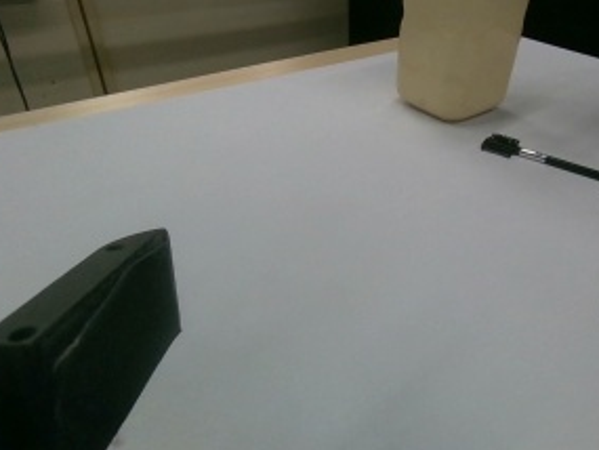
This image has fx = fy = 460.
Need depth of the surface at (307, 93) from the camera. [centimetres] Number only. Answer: 44.6
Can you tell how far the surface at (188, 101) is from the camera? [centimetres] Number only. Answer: 43.2
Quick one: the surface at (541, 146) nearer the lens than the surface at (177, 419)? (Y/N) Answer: N
